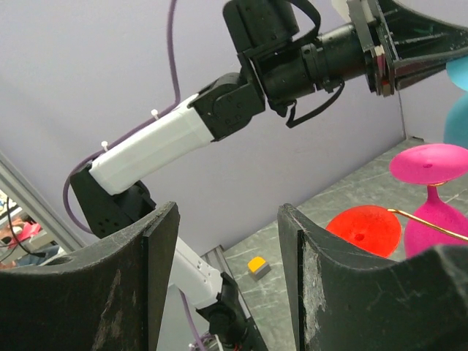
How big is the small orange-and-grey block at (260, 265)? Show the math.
Actual size ≈ 4.7 cm
Edge pixels: (250, 273), (266, 261)
Size in pixels = √((266 − 250)² + (273 − 261)²) = 20 px
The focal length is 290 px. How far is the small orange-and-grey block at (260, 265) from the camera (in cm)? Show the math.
Depth = focal length × actual size / size in pixels = 290 × 4.7 / 20 = 68.2 cm
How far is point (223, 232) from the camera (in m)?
0.857
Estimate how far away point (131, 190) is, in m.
0.440
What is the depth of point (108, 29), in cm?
61.1
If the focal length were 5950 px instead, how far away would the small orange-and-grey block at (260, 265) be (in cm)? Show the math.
Depth = focal length × actual size / size in pixels = 5950 × 4.7 / 20 = 1398.2 cm
